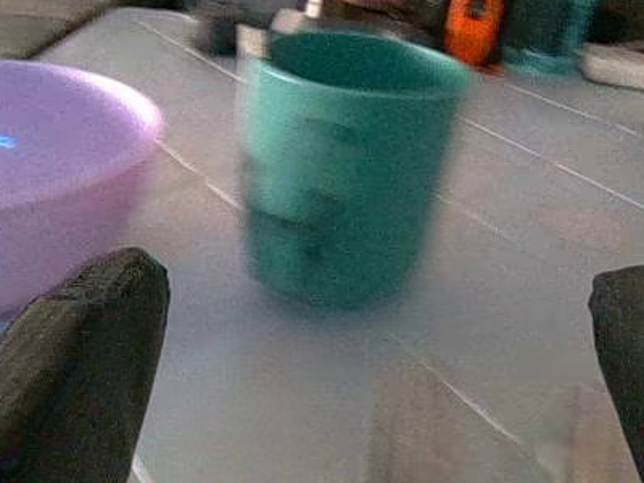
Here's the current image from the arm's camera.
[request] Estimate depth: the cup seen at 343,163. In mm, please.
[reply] Maybe 198 millimetres.
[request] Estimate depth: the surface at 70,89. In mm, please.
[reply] Maybe 273 millimetres.
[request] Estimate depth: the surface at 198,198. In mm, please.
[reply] Maybe 320 millimetres.
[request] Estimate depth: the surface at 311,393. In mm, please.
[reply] Maybe 214 millimetres.
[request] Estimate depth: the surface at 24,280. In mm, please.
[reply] Maybe 191 millimetres.
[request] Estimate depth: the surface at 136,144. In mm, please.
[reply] Maybe 245 millimetres.
